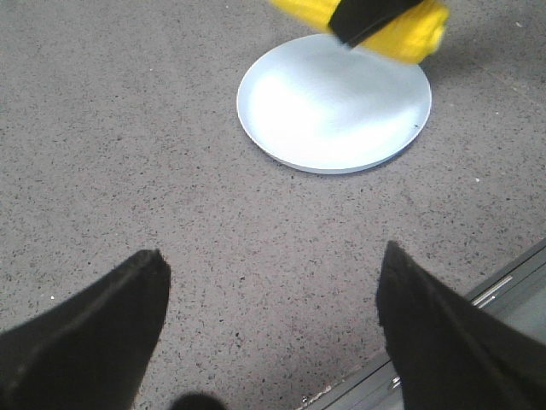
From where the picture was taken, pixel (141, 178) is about 0.390 m away.
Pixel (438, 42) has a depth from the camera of 0.311 m.
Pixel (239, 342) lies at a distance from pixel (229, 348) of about 0.008 m.
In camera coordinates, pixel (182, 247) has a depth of 0.344 m.
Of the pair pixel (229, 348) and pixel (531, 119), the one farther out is pixel (531, 119).
